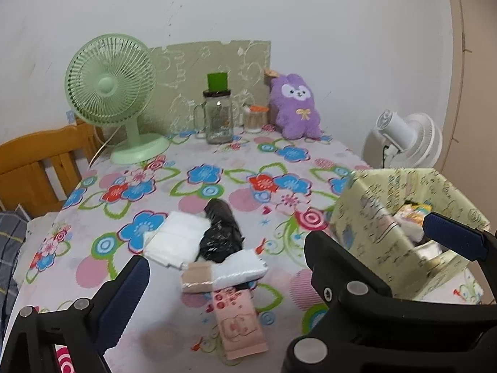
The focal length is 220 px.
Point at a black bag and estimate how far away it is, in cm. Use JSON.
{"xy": [220, 236], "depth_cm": 26.5}
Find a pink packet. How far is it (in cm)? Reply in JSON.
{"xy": [240, 323], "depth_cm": 19.3}
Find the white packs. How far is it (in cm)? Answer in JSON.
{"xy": [177, 240], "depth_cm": 26.8}
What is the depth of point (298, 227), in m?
0.316
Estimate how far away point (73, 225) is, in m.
0.329
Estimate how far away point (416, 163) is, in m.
0.574
